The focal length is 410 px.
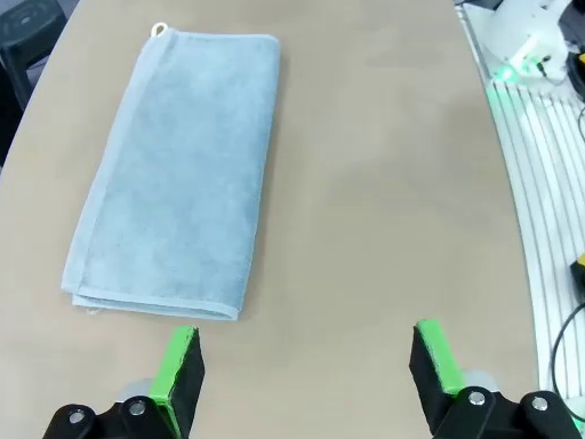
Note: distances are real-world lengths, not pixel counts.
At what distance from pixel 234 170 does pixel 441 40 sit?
14.64 inches

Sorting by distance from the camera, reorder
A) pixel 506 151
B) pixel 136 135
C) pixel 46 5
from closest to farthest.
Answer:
pixel 136 135
pixel 506 151
pixel 46 5

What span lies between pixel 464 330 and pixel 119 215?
1.186 feet

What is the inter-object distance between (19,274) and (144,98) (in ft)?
0.787

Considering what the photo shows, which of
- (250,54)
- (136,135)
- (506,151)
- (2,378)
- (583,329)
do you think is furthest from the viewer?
(506,151)

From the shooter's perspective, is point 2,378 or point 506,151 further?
point 506,151

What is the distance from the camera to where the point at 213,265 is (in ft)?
1.241

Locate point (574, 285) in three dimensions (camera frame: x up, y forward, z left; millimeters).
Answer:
(-107, 566, -462)

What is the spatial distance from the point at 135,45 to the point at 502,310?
0.544 m

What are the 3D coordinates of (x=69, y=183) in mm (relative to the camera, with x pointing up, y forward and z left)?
(39, 400, 240)

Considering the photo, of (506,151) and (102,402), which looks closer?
(102,402)

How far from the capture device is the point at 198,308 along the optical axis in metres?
0.356

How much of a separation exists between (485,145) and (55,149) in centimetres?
51.3

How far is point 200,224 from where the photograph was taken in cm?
39.4

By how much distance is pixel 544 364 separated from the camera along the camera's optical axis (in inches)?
20.03

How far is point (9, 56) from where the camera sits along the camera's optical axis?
109.2 centimetres

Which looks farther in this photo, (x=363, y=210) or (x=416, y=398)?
(x=363, y=210)

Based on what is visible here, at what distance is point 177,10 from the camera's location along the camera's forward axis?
518 millimetres

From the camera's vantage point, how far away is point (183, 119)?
441mm

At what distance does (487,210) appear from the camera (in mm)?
435

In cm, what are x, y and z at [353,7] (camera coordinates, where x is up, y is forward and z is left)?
(31.3, 55.3, -8.8)

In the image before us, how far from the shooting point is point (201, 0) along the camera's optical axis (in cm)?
53.1

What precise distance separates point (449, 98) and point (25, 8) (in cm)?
147.3
